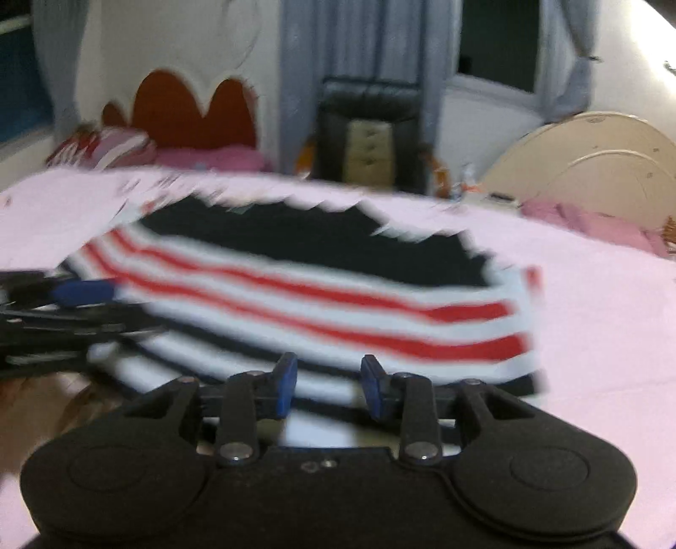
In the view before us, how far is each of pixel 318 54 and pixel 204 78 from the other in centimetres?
67.6

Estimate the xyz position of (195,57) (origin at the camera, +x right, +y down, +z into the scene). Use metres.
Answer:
(-0.752, -1.286, 1.256)

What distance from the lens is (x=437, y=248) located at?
28.9cm

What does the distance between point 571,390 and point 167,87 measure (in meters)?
2.066

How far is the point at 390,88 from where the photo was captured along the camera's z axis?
1080mm

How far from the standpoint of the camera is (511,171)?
4.251ft

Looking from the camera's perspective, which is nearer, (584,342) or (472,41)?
(584,342)

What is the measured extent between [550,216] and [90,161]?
88.00 inches

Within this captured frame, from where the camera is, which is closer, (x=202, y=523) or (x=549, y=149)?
(x=202, y=523)

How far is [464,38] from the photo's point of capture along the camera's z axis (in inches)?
40.66

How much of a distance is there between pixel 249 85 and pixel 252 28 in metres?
0.327

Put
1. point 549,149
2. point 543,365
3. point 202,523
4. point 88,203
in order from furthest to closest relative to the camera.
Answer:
point 549,149
point 88,203
point 543,365
point 202,523

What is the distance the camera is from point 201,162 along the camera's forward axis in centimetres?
138.6

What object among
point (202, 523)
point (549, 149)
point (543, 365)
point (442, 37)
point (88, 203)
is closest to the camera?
point (202, 523)

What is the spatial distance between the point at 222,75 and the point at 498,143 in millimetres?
1451

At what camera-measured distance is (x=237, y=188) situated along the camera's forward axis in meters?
0.401

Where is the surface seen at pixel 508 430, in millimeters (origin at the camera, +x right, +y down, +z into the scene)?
(41, 32, 61)

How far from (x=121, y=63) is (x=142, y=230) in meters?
2.080

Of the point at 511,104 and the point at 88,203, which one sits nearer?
the point at 88,203

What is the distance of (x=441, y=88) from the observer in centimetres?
109.7

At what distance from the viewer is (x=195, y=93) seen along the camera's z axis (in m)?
1.375

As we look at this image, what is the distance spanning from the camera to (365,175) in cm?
122.7

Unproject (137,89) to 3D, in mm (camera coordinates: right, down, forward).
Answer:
(-1214, -1259, 1384)
